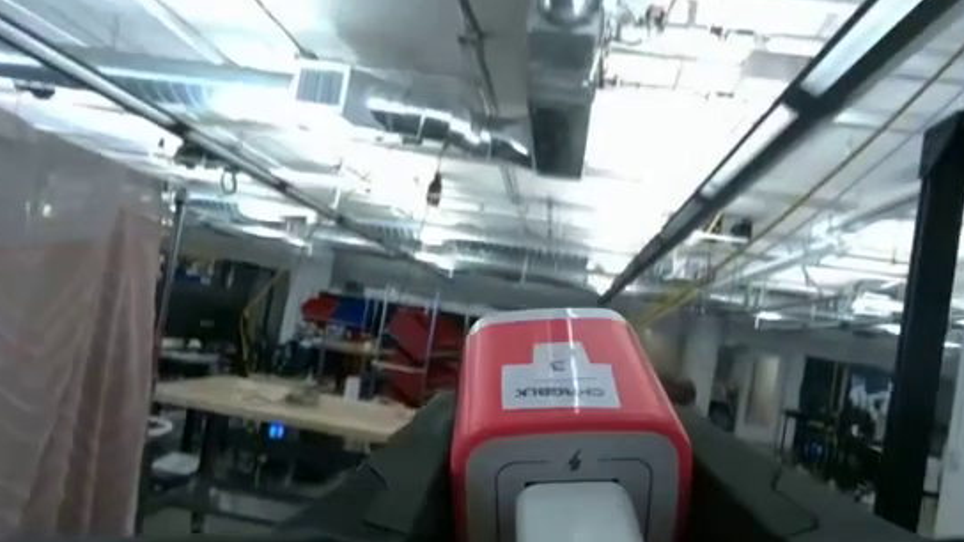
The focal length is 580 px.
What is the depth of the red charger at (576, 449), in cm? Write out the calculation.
Physical span ≈ 2.9 cm
Endpoints: (451, 462), (686, 439)
Span in pixels = √((686 − 451)² + (462 − 439)²) = 236 px
Depth = focal length × physical span / span in pixels = 580 × 2.9 / 236 = 7.1 cm
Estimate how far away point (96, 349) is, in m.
1.196
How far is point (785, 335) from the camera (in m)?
4.055
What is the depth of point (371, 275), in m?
4.556
